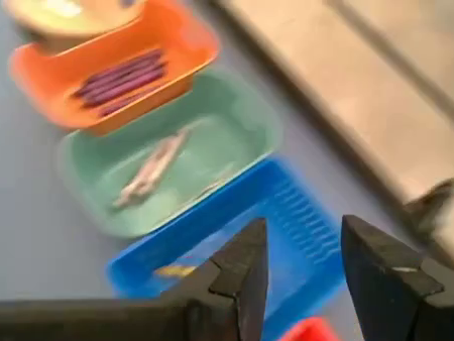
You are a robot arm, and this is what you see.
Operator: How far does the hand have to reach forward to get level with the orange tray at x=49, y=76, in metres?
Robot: 0.223 metres
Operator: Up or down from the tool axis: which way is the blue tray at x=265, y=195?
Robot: down
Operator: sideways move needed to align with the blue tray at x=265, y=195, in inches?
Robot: 0.6 inches left
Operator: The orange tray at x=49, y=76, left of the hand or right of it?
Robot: left
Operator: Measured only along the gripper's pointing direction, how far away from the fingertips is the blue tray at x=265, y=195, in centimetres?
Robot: 18.3 centimetres
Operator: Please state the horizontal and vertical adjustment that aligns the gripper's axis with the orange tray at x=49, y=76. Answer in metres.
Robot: 0.219 metres left, then 0.039 metres up
